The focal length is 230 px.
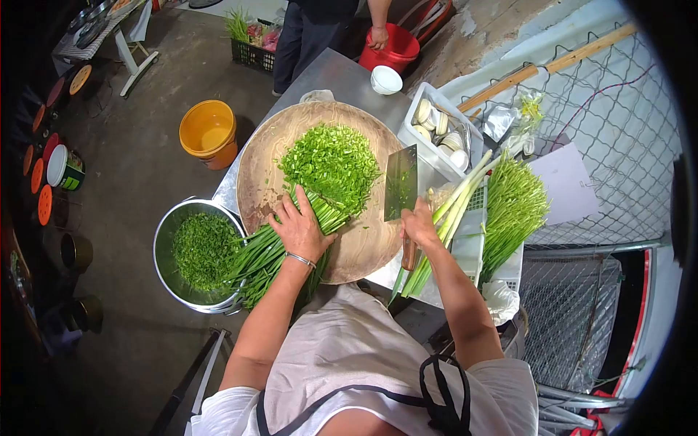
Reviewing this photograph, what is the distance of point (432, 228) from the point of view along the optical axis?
0.433m

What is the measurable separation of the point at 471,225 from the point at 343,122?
0.531 meters

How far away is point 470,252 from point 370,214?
381 millimetres

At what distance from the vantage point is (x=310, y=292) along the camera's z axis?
475 mm

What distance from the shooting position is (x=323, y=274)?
1.701 ft

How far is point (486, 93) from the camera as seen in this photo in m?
0.676

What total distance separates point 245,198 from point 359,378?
422mm

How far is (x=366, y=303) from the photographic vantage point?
47.1 centimetres

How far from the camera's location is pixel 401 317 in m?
1.284

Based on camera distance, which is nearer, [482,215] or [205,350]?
[482,215]

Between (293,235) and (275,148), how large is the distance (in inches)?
8.63

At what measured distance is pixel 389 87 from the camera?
0.692 metres

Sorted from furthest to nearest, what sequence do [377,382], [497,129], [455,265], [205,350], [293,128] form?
[205,350]
[497,129]
[293,128]
[455,265]
[377,382]

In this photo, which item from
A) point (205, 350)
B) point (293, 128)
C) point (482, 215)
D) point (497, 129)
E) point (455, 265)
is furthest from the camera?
point (205, 350)

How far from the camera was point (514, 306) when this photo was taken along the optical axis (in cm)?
62.2

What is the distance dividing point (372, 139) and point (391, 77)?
31.2 centimetres

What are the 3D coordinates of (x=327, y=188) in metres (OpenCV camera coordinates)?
(-0.042, -0.055, 0.509)

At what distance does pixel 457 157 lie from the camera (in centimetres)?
70.5

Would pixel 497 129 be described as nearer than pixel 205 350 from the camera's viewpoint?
Yes

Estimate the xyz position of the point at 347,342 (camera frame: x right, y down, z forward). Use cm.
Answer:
(0.2, 16.5, 25.3)

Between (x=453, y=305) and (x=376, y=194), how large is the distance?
0.333 m

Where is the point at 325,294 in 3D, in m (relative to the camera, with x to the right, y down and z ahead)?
(-0.056, 0.226, 0.595)

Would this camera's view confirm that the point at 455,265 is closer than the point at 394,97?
Yes
